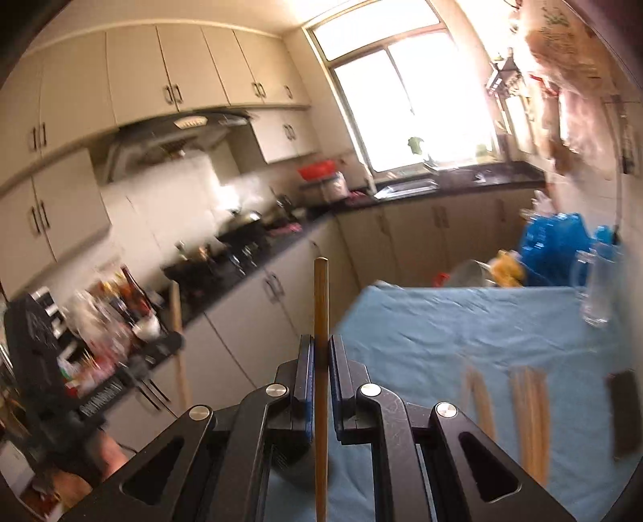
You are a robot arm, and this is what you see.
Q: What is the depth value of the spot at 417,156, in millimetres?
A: Looks like 1514 mm.
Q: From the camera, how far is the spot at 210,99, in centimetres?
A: Around 105.1 cm.
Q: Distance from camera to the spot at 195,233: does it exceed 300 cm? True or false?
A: false
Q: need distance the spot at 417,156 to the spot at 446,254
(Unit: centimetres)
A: It's about 73.7 cm.
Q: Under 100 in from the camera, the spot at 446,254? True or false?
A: true
